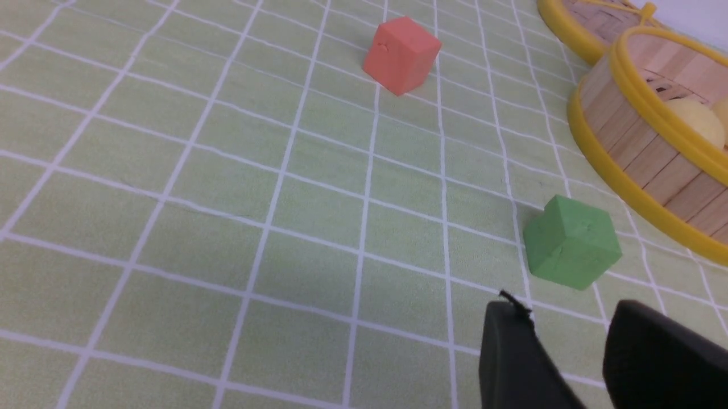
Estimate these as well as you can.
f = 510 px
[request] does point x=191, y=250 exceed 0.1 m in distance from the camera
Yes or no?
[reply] yes
